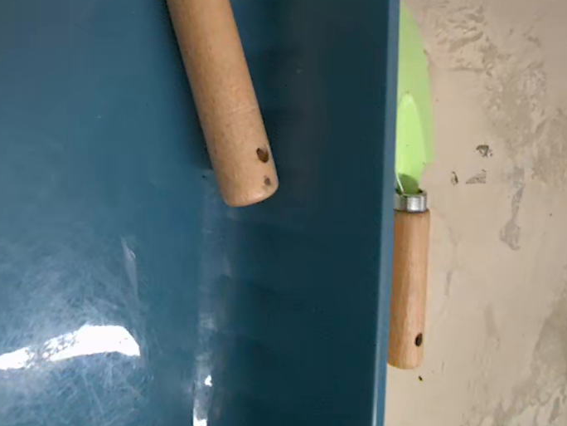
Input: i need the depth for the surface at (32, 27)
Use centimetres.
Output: 16.5
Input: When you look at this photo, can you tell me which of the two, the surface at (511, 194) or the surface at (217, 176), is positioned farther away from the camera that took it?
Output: surface at (511, 194)
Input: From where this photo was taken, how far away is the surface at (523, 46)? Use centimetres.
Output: 39.3
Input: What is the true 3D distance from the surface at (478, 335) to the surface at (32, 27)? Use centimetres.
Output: 35.0
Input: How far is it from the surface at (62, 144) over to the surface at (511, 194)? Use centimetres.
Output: 32.9
